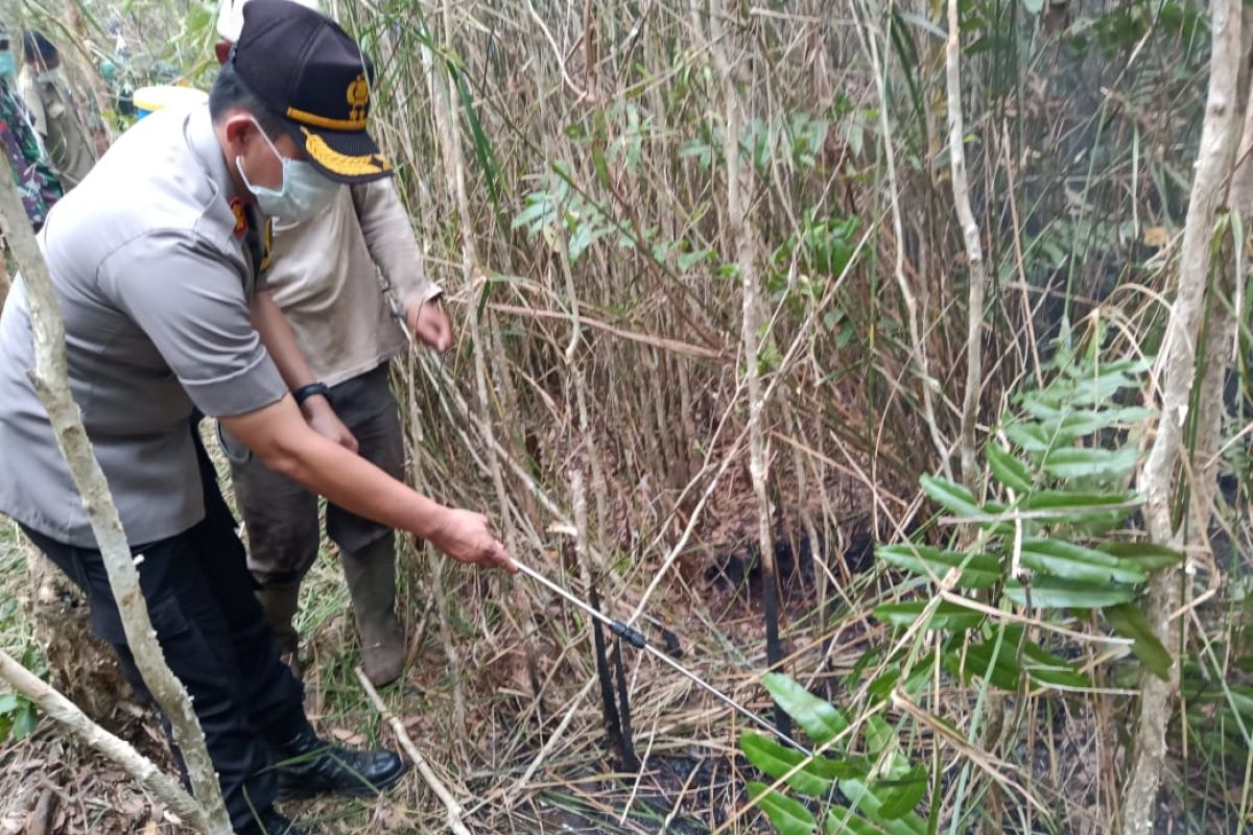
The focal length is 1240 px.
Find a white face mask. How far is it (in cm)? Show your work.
Location: (292, 189)
Opposite edges: (236, 162), (327, 205)
Apparent size = sqrt((327 - 236)**2 + (205 - 162)**2) = 101 px
Real size ~ 15.7 cm
Depth = focal length * real size / apparent size = 1240 * 15.7 / 101 = 192.8 cm
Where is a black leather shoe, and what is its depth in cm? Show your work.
Location: (333, 769)
Opposite edges: (274, 766), (403, 772)
Apparent size = sqrt((403 - 274)**2 + (772 - 766)**2) = 129 px
Real size ~ 25.0 cm
Depth = focal length * real size / apparent size = 1240 * 25.0 / 129 = 240.3 cm
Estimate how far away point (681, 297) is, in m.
2.406
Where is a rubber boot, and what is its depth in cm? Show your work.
Location: (376, 609)
Opposite edges: (370, 544), (384, 684)
Apparent size = sqrt((384 - 370)**2 + (684 - 544)**2) = 141 px
Real size ~ 29.4 cm
Depth = focal length * real size / apparent size = 1240 * 29.4 / 141 = 258.6 cm
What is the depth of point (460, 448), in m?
2.553
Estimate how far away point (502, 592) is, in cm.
254.0
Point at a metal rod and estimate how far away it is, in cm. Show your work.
Location: (659, 654)
Opposite edges: (514, 559), (812, 753)
Apparent size = sqrt((812 - 514)**2 + (753 - 559)**2) = 356 px
Real size ~ 58.8 cm
Depth = focal length * real size / apparent size = 1240 * 58.8 / 356 = 204.8 cm
